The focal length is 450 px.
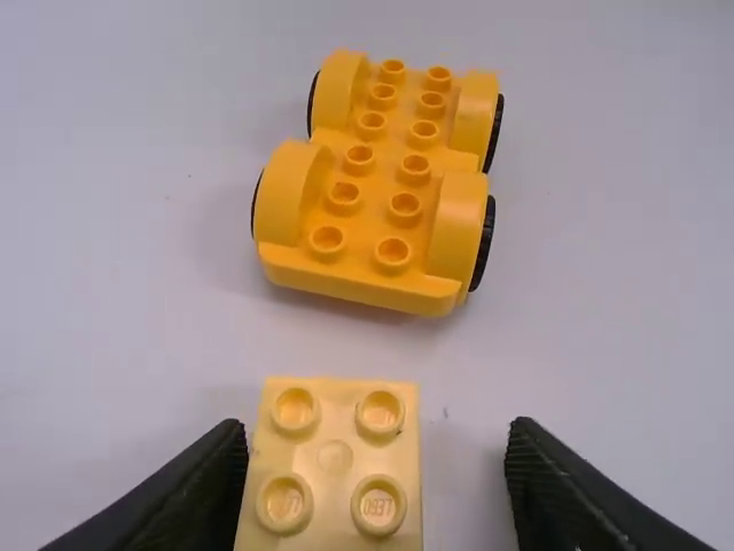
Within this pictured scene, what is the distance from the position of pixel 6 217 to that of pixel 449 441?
150mm

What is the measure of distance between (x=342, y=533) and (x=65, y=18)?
25.4 centimetres

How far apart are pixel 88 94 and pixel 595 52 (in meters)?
0.225

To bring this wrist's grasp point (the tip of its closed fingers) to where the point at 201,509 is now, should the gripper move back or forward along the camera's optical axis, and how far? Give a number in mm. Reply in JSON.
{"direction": "back", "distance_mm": 24}

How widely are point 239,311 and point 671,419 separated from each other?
11.7cm

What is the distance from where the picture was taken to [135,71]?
18.7 cm

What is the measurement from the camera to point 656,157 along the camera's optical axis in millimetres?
170

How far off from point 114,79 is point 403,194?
14.5cm

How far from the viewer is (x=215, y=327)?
0.122m

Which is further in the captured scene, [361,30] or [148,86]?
[361,30]

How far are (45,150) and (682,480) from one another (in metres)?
0.218

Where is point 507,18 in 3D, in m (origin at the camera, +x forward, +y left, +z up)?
(0.226, -0.067, 0.133)

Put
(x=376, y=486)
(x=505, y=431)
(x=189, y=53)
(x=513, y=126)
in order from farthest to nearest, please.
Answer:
(x=189, y=53), (x=513, y=126), (x=505, y=431), (x=376, y=486)

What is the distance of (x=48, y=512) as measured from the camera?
9.5cm

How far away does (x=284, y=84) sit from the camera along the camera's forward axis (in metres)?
0.186

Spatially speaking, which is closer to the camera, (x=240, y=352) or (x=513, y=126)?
(x=240, y=352)

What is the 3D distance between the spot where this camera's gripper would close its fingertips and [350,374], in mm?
24

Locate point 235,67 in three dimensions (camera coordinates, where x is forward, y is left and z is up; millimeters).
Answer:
(192, 61, 92)

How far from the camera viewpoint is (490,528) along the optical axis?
97 mm

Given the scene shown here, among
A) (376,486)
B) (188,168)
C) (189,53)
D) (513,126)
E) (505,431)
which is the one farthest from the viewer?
(189,53)

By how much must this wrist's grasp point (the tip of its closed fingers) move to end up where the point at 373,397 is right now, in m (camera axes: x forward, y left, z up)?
(-0.005, 0.001, 0.011)

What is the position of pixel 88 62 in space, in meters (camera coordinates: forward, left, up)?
(0.190, 0.123, 0.093)

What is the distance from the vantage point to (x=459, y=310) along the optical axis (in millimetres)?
128

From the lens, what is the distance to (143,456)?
0.102 metres

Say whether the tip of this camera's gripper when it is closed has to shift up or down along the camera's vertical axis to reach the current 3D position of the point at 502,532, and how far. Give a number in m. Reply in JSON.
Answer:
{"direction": "down", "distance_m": 0.021}

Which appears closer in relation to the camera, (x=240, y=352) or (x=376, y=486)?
(x=376, y=486)

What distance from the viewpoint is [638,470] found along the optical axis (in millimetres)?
105
